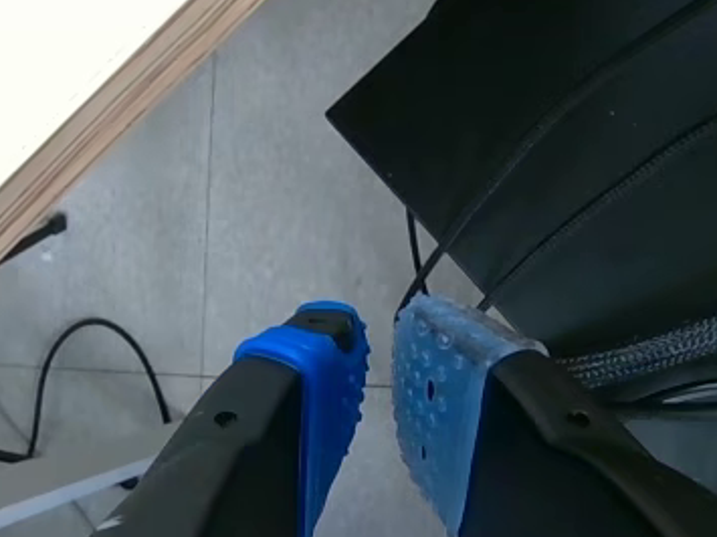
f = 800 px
The depth gap between the point at x=437, y=449 and the farther point at x=356, y=87 is 249 mm.
The point at x=629, y=61 is at a depth of 325 mm.
Judging by eye, the point at x=526, y=451 is 89 mm from the camera.
Measured from the camera, the closer of the point at x=639, y=231 and the point at x=655, y=497 is the point at x=655, y=497.
